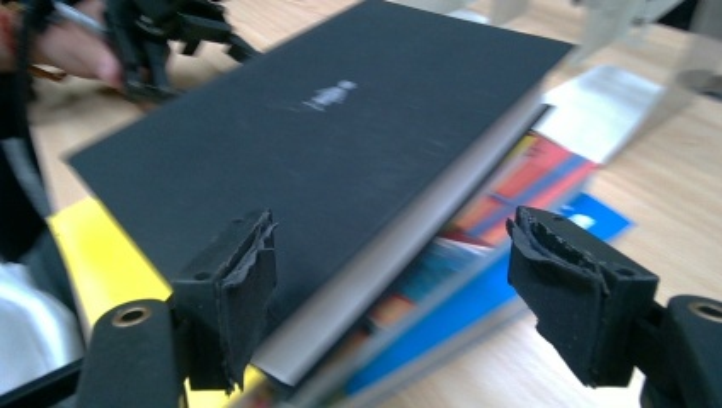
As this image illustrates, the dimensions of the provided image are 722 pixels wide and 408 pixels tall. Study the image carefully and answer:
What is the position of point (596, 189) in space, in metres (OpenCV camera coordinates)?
(0.169, -0.010, 0.263)

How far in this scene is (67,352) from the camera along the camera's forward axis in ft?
0.793

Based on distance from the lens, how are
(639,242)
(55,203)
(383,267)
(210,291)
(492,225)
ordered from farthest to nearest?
(55,203), (639,242), (492,225), (383,267), (210,291)

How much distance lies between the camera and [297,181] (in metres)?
0.155

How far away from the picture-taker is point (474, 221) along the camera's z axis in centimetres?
18.7

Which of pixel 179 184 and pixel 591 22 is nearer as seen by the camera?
pixel 179 184

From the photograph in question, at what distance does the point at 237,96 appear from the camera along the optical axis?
0.660ft

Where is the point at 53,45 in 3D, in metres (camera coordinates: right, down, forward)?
(-0.276, -0.143, 0.331)

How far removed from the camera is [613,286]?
2.54 inches

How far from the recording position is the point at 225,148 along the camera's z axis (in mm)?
173

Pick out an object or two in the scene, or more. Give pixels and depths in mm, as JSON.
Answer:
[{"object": "black hardcover book", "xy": [324, 145], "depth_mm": 169}]

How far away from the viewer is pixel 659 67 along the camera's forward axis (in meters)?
0.357

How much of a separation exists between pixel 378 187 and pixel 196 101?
0.121 metres

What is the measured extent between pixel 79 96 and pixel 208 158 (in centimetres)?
33.6

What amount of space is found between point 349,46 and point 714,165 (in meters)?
0.278

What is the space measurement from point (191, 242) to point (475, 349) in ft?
0.501

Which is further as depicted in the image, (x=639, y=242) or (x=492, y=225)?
(x=639, y=242)

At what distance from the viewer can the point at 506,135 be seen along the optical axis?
192 millimetres
